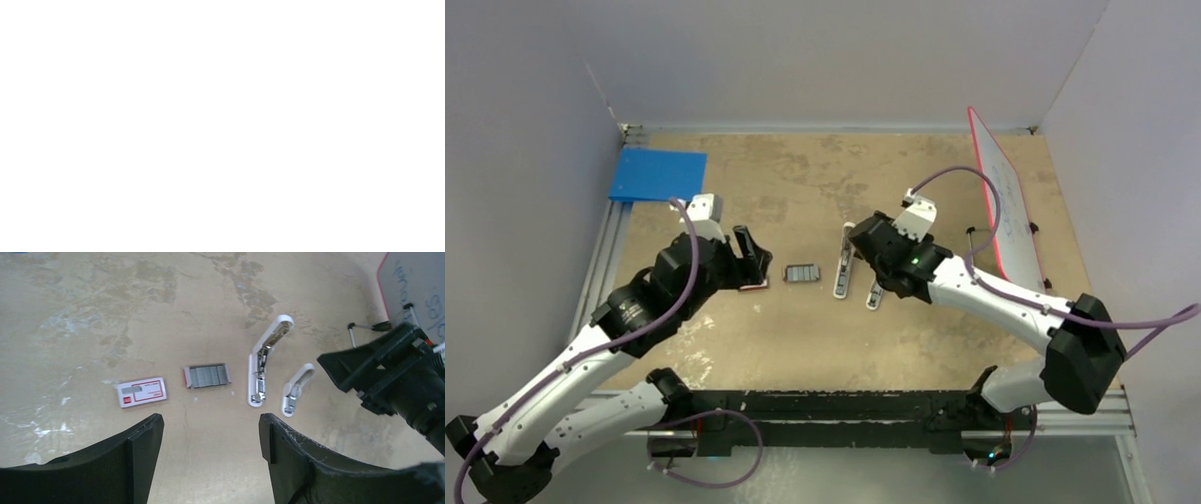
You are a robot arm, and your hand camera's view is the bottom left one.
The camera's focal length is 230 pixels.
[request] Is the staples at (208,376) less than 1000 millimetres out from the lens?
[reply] Yes
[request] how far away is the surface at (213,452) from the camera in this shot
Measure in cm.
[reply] Around 38.4 centimetres.
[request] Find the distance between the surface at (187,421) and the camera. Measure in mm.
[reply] 378 millimetres.
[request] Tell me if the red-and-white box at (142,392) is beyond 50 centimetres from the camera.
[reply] No
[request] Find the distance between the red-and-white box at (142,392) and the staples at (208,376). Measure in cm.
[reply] Somewhere around 11.6 centimetres.
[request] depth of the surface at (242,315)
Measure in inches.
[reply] Approximately 18.5 inches.
